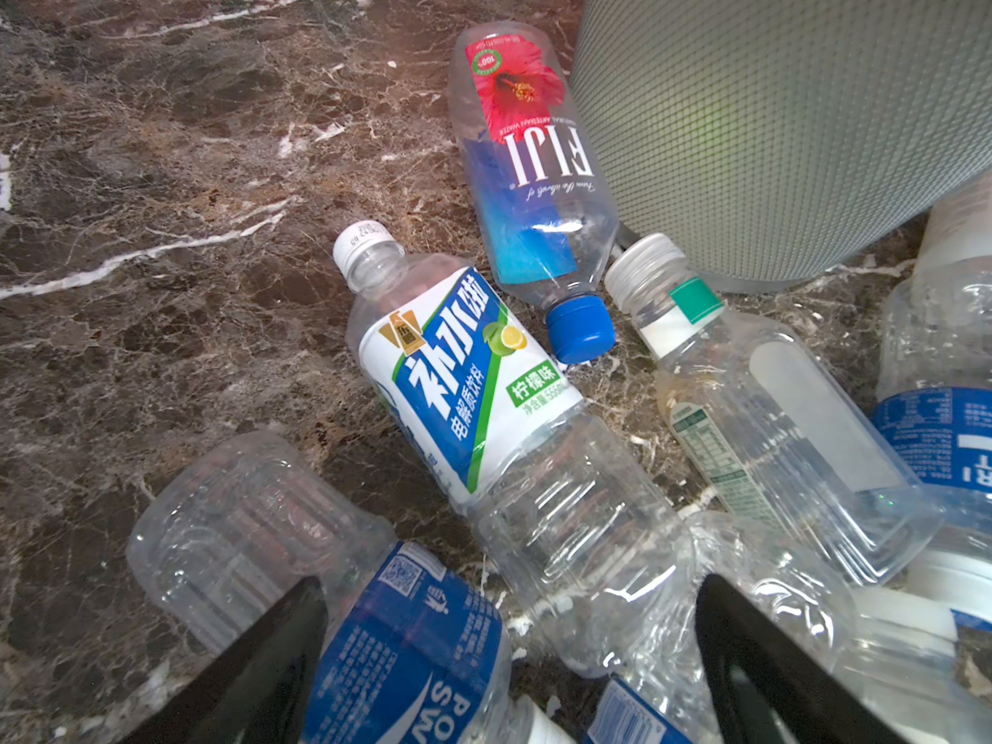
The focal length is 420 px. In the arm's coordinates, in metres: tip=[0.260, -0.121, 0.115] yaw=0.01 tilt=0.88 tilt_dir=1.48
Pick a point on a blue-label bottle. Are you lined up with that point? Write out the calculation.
Blue-label bottle: at (400, 643)
Where the gripper would land, going straight down: (476, 577)
Gap right in the image ≈ -0.026 m
Gap up in the image ≈ -0.014 m
Image right, in the arm's axes = (cos(yaw), sin(yaw)) = (cos(0.01), sin(0.01)) = (1.000, 0.010)
Image up, in the arm's axes = (-sin(yaw), cos(yaw)) = (-0.010, 1.000)
Move = gap right × image right + gap up × image up = -0.026 × (1.000, 0.010) + (-0.014) × (-0.010, 1.000) = (-0.026, -0.014) m
Target = tip + move = (0.260, -0.121) + (-0.026, -0.014) = (0.234, -0.135) m
Distance to move = √((-0.026)² + (-0.014)²) = 0.030 m
Lined up (within 0.02 m)? 0.030 ≥ 0.02, so no
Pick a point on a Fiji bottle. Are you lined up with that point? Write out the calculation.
Fiji bottle: at (536, 174)
Where the gripper would land, going straight down: (476, 577)
Gap right in the image ≈ 0.021 m
Gap up in the image ≈ 0.159 m
Image right, in the arm's axes = (cos(yaw), sin(yaw)) = (cos(0.01), sin(0.01)) = (1.000, 0.010)
Image up, in the arm's axes = (-sin(yaw), cos(yaw)) = (-0.010, 1.000)
Move = gap right × image right + gap up × image up = 0.021 × (1.000, 0.010) + 0.159 × (-0.010, 1.000) = (0.019, 0.159) m
Target = tip + move = (0.260, -0.121) + (0.019, 0.159) = (0.279, 0.038) m
Distance to move = √(0.019² + 0.159²) = 0.160 m
Lined up (within 0.02 m)? 0.160 ≥ 0.02, so no
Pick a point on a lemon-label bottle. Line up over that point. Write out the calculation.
Lemon-label bottle: at (465, 386)
Where the gripper would land, going straight down: (476, 577)
Gap right in the image ≈ -0.008 m
Gap up in the image ≈ 0.063 m
Image right, in the arm's axes = (cos(yaw), sin(yaw)) = (cos(0.01), sin(0.01)) = (1.000, 0.010)
Image up, in the arm's axes = (-sin(yaw), cos(yaw)) = (-0.010, 1.000)
Move = gap right × image right + gap up × image up = -0.008 × (1.000, 0.010) + 0.063 × (-0.010, 1.000) = (-0.009, 0.063) m
Target = tip + move = (0.260, -0.121) + (-0.009, 0.063) = (0.251, -0.058) m
Distance to move = √((-0.009)² + 0.063²) = 0.064 m
Lined up before the move (within 0.02 m)? 0.064 ≥ 0.02, so no
